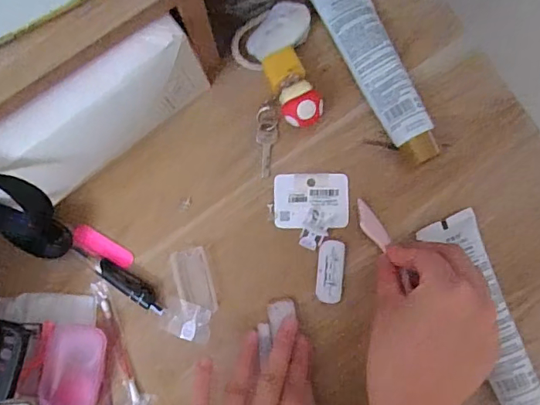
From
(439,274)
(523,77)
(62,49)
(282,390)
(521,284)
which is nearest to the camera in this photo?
(62,49)

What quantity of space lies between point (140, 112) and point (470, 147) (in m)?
0.242

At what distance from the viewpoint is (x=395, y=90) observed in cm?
34.6

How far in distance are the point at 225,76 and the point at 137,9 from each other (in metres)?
0.134

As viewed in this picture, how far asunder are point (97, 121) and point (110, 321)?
6.01 inches

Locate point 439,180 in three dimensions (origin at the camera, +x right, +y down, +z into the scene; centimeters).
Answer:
(12.9, -1.7, 36.7)

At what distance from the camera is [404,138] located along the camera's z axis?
1.136ft

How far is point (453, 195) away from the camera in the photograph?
1.196 feet

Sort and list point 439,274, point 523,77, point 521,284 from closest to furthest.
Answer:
point 439,274, point 521,284, point 523,77

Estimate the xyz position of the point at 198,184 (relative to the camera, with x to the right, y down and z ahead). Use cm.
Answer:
(-5.4, -1.4, 36.5)

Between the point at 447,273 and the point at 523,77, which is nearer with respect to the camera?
the point at 447,273

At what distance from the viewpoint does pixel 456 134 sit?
1.210 ft

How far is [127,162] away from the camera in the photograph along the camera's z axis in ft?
1.193

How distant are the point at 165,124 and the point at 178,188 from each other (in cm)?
5.3

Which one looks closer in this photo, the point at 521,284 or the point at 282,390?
the point at 282,390

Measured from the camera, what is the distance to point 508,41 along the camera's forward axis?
1246mm

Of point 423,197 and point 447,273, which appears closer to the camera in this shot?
point 447,273

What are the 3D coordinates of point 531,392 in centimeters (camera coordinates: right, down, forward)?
(17.7, 12.9, 32.5)

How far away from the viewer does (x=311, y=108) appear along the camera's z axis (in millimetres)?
345

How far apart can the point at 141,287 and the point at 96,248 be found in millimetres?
43

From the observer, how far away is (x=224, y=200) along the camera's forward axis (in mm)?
365

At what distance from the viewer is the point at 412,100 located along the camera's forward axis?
344 mm

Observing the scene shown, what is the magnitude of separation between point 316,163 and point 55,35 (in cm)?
20.0
